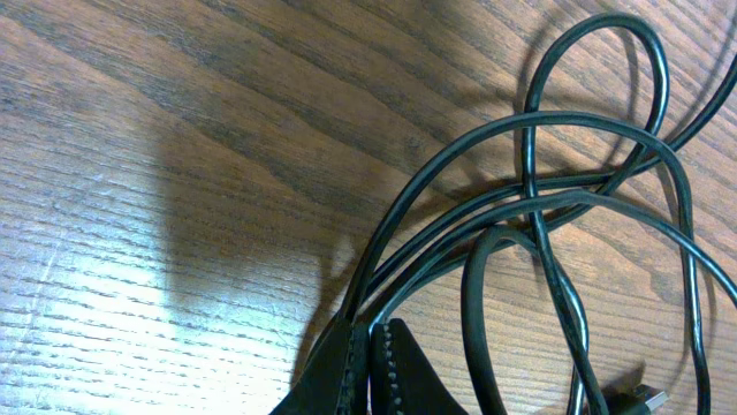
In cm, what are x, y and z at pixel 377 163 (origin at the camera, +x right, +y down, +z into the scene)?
(0.2, -1.4, 11.8)

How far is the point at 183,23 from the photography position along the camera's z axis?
9.6 centimetres

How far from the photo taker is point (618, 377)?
0.571 ft

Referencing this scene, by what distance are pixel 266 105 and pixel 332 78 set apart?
0.021 m

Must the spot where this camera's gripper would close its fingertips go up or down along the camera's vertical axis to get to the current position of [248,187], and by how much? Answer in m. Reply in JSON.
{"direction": "up", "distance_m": 0.040}

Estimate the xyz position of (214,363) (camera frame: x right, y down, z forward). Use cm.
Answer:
(-4.7, 4.7, 11.2)

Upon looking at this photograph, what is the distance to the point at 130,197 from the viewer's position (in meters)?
0.098

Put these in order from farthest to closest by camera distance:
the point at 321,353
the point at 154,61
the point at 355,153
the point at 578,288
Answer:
the point at 578,288
the point at 355,153
the point at 154,61
the point at 321,353

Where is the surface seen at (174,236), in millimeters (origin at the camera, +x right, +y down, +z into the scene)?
(-54, 8, 103)

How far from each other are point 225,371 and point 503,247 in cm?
10.3

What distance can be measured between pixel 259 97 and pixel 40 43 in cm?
5.0

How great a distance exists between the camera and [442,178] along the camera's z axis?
127 millimetres

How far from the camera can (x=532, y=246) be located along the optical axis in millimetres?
140

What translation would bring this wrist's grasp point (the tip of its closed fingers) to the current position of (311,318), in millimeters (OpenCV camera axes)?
(-18, 2, 24)

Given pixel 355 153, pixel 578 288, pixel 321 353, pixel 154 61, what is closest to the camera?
pixel 321 353

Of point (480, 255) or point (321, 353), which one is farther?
point (480, 255)

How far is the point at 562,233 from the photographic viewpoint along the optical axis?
0.148 metres

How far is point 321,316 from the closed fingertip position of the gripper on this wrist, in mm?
29

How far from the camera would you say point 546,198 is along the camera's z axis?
13.2 centimetres

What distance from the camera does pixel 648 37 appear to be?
141mm

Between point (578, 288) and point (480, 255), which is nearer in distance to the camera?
point (480, 255)

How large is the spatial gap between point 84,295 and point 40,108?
0.048m

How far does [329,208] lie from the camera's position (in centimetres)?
11.6

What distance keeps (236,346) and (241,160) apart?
56 millimetres

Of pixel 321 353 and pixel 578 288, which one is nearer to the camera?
pixel 321 353

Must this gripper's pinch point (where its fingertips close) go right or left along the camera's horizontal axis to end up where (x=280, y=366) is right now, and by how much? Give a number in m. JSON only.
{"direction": "left", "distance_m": 0.028}

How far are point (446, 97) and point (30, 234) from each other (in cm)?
12.1
